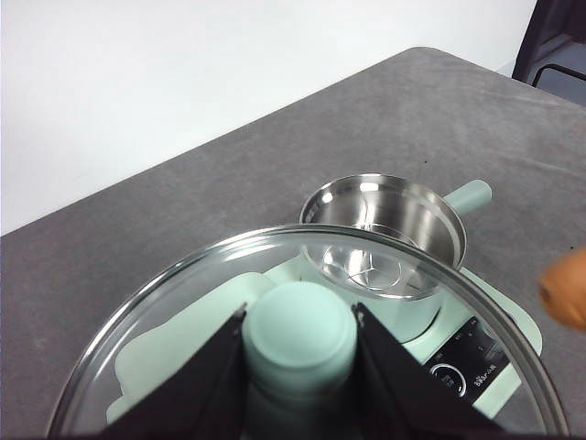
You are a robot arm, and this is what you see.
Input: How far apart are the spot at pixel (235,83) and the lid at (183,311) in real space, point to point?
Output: 61.4 centimeters
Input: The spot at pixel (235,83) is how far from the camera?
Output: 70.9 centimeters
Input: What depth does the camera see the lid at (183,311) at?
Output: 15.9 centimeters
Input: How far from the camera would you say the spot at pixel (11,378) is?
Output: 43.9 centimeters
